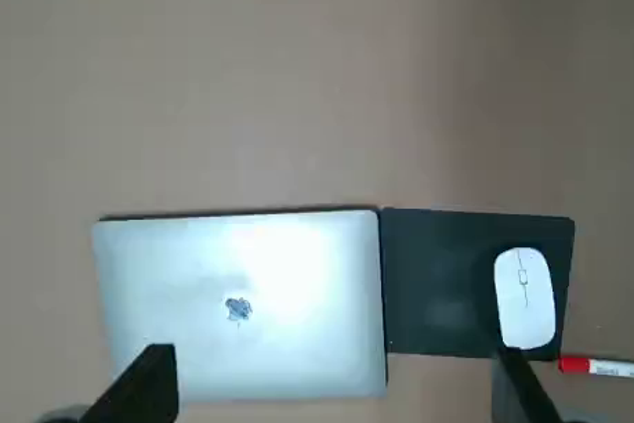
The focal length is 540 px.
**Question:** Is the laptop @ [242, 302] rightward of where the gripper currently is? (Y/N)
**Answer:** N

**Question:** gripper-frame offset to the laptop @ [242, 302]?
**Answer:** 13.2 cm left, 13.5 cm down, 40.2 cm forward

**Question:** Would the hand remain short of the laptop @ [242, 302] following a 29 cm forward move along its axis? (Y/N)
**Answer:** Y

